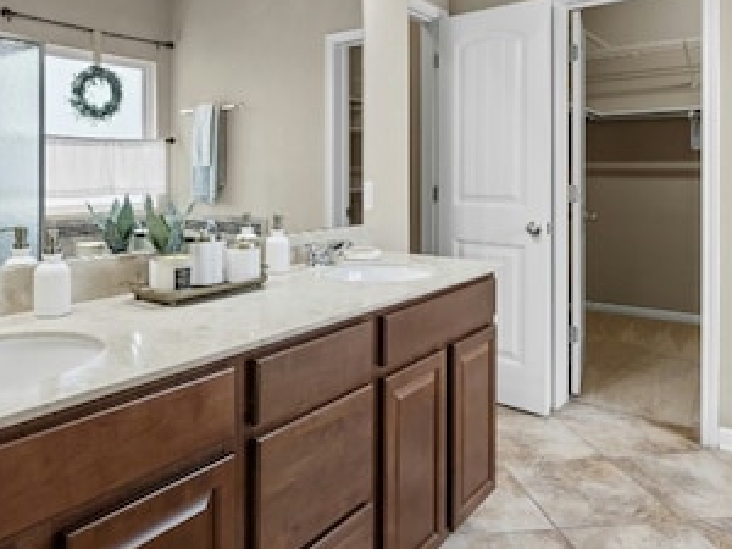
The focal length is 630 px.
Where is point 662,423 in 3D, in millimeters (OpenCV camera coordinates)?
(1365, 660, 3252)

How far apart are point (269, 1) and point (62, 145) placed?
88 centimetres

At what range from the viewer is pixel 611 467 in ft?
9.18

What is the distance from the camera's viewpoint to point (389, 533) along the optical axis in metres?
1.81

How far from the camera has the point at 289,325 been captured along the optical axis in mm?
1399

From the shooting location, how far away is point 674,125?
5.05 m

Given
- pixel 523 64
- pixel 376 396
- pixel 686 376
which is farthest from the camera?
pixel 686 376

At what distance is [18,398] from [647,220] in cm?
521

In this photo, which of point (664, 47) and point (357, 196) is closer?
point (357, 196)

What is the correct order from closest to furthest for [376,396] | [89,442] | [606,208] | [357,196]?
[89,442] → [376,396] → [357,196] → [606,208]

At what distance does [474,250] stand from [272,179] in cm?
154

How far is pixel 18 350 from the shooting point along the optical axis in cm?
125

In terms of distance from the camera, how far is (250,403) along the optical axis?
1.31 meters

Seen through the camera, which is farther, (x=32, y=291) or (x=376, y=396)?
(x=376, y=396)

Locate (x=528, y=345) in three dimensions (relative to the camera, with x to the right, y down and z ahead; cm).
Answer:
(77, 32, 328)

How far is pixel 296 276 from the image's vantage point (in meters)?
2.05

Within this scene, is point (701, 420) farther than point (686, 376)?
No

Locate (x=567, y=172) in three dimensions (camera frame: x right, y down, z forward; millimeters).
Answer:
(984, -530, 3207)

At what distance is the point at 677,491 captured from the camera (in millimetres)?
2634

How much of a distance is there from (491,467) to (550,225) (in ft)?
4.09

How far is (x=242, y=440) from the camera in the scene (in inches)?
51.3

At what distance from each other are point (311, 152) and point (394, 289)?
2.31 feet

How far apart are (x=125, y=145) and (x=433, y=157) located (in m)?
2.07
